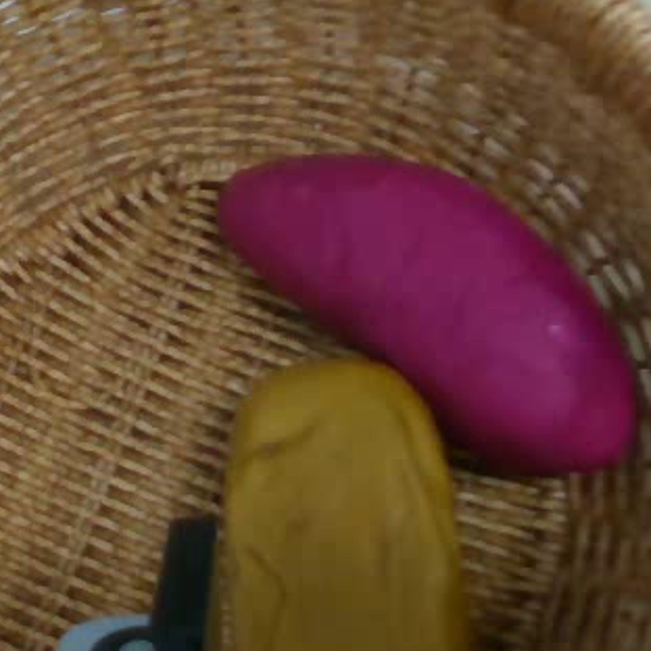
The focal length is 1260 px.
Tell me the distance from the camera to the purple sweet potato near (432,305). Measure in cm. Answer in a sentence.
From the lens, the purple sweet potato near (432,305) is about 26.3 cm away.

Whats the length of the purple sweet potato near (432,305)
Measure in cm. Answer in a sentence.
The longest visible dimension of the purple sweet potato near (432,305) is 10.4 cm.

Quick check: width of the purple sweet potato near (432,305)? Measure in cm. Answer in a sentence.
From the image, the width of the purple sweet potato near (432,305) is estimated at 4.2 cm.

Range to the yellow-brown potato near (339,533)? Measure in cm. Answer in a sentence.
The camera sees the yellow-brown potato near (339,533) at a depth of 24.4 cm.

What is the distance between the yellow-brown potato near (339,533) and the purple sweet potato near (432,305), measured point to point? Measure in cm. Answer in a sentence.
As the crow flies, the yellow-brown potato near (339,533) to the purple sweet potato near (432,305) is 5.3 cm.

